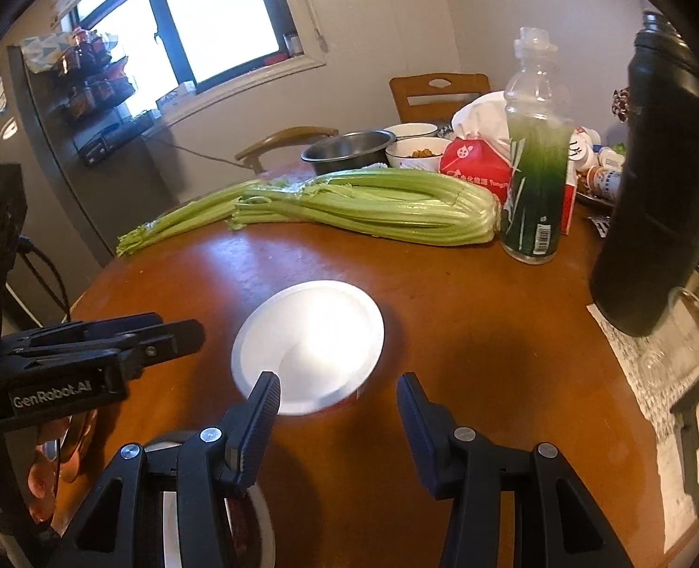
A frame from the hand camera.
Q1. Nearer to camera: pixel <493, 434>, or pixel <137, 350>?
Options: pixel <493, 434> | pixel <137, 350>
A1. pixel <137, 350>

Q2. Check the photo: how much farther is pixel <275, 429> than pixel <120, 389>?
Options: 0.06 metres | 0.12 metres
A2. 0.12 metres

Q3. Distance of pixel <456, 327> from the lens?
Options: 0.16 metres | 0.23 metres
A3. 0.23 metres

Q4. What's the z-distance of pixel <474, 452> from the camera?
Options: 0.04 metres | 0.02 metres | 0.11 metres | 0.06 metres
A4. 0.06 metres

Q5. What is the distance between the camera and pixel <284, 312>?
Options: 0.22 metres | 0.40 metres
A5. 0.22 metres

